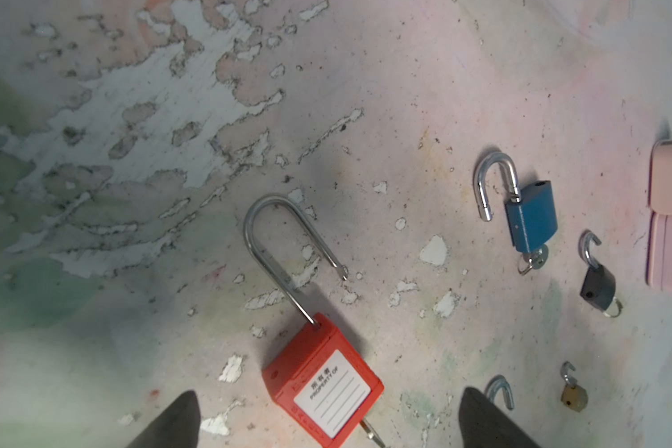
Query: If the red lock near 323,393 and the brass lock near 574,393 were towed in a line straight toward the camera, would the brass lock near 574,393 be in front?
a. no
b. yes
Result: a.
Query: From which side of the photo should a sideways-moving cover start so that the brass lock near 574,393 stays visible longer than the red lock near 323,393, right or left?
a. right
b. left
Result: b.
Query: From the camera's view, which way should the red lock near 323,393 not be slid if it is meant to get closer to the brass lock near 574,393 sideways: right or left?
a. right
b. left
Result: b.
